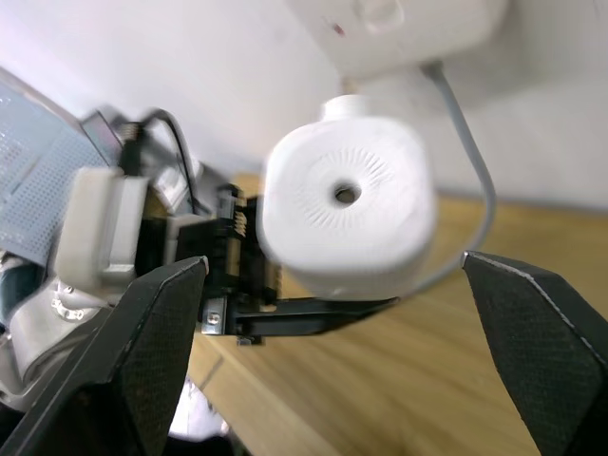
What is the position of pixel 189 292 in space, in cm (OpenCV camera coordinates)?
(-2.7, 1.5, 8.9)

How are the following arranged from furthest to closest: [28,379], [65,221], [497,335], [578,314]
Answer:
[28,379] → [65,221] → [497,335] → [578,314]

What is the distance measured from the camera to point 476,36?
0.541 ft

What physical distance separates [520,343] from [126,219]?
131mm

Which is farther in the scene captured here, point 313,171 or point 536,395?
point 313,171

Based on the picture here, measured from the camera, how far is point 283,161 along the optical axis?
11.9cm

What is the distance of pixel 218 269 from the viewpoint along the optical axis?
16.3 cm

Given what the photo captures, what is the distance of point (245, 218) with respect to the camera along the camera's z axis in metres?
0.187

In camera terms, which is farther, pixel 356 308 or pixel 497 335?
pixel 356 308

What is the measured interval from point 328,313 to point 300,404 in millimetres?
270

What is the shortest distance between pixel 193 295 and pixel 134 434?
1.38 inches

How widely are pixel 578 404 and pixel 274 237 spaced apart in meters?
0.079

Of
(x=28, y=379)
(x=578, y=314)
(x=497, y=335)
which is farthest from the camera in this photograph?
(x=28, y=379)

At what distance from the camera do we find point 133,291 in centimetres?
7.8

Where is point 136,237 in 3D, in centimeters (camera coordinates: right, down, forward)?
(-6.3, 0.4, 14.0)

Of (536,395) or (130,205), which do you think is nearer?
(536,395)

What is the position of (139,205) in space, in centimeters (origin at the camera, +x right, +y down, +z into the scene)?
(-6.3, -0.9, 14.3)

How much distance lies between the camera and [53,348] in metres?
0.225

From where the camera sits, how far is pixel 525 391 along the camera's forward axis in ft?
0.249

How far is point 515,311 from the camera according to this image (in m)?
0.080

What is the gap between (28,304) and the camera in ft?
0.764
